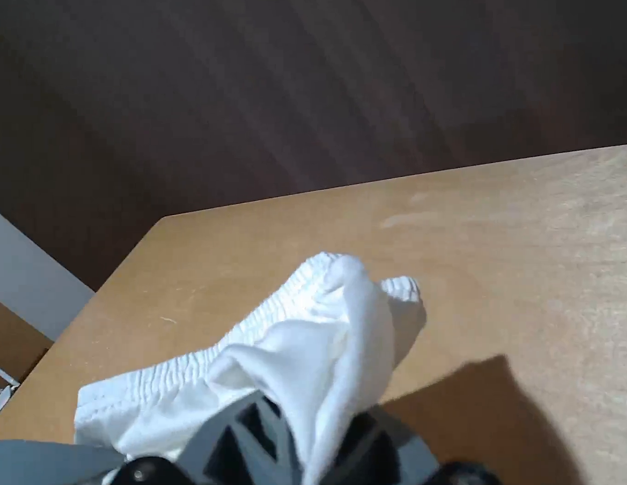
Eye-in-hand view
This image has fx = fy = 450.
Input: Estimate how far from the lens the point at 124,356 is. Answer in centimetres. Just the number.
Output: 40.2
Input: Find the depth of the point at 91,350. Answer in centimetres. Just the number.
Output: 47.0
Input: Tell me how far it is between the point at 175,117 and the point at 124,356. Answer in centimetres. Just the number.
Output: 125.5
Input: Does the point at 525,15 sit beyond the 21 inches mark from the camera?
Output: yep
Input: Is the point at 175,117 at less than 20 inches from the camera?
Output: nope
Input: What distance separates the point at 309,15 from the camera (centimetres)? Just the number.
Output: 91.9
